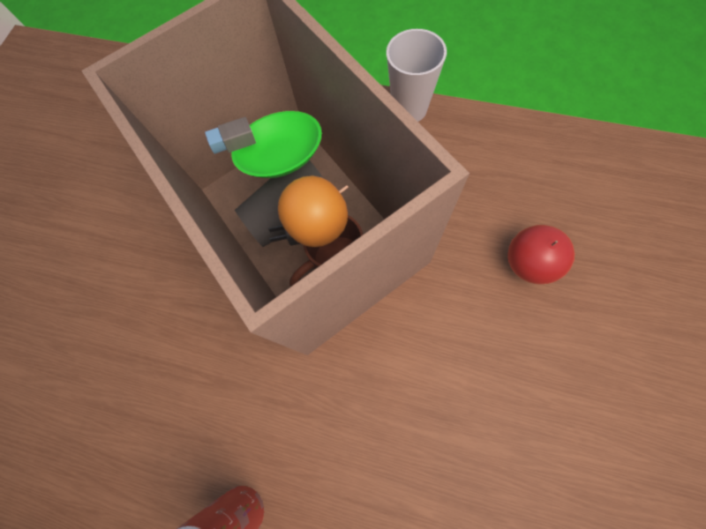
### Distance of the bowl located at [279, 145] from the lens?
As far as I can tell, the bowl located at [279, 145] is 16.1 in from the camera.

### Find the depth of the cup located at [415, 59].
The camera depth at the cup located at [415, 59] is 20.4 in.

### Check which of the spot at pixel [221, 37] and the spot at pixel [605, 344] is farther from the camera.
Seen from the camera, of the spot at pixel [221, 37] and the spot at pixel [605, 344] the further one is the spot at pixel [605, 344].

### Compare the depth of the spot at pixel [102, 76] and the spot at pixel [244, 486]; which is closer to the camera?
Out of the spot at pixel [102, 76] and the spot at pixel [244, 486], closest to the camera is the spot at pixel [102, 76].

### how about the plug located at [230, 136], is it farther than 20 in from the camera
no

